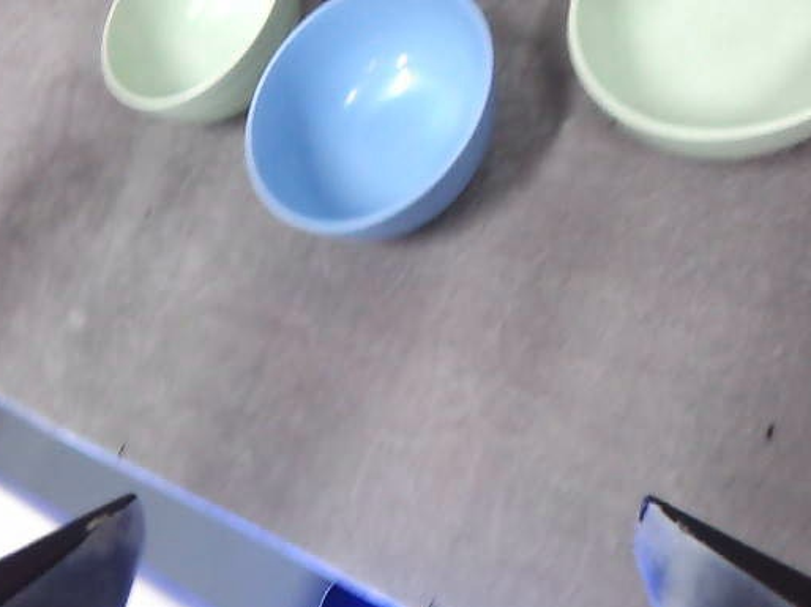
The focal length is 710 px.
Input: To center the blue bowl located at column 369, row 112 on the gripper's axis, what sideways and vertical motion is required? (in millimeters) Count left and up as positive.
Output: [14, 65]
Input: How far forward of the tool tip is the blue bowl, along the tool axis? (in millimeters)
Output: 337
